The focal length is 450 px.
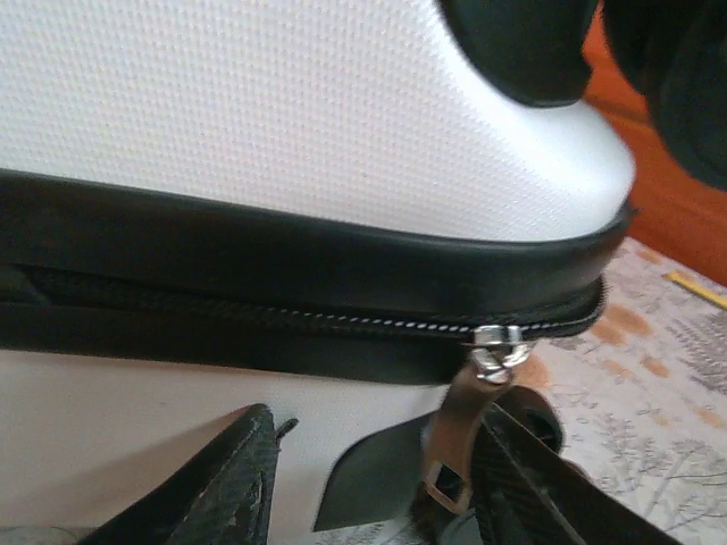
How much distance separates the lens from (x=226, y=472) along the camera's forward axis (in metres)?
0.065

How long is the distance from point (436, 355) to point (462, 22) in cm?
5.5

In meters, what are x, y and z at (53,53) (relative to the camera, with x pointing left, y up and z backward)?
(0.037, 0.026, -0.052)

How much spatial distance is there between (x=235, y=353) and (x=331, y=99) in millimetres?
44

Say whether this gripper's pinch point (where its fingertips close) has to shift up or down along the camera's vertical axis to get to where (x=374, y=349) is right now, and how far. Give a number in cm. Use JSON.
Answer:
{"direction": "up", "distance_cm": 1.9}

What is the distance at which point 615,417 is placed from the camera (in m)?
0.255

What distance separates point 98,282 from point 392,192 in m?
0.046

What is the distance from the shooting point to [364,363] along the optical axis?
8.2 centimetres

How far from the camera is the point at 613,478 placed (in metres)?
0.217

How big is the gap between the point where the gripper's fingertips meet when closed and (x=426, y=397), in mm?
13

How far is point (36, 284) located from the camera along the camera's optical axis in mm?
66

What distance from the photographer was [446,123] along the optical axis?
60 mm

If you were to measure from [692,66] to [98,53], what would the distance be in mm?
85

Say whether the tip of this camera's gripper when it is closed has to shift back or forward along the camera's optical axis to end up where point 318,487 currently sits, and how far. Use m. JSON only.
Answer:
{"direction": "forward", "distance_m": 0.021}

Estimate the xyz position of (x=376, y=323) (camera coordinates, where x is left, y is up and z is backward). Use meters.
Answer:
(-0.002, -0.009, -0.075)

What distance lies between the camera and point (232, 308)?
0.230ft

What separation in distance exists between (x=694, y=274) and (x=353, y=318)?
0.538m

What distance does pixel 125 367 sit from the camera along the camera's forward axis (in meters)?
0.082

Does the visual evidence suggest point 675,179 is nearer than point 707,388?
No

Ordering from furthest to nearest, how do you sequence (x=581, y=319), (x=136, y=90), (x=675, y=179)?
1. (x=675, y=179)
2. (x=581, y=319)
3. (x=136, y=90)

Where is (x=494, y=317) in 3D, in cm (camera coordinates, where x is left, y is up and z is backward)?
(-2.3, -0.8, -7.7)

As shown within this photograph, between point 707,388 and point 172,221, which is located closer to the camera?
point 172,221

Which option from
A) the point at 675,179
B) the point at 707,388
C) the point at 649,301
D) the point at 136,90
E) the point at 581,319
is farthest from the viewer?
the point at 675,179

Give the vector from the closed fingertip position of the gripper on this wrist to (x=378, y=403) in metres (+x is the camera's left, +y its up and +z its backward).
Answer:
(-0.002, 0.004, -0.002)

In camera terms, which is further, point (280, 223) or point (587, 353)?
point (587, 353)

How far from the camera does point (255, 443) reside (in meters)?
0.079

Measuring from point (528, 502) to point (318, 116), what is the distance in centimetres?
6.1
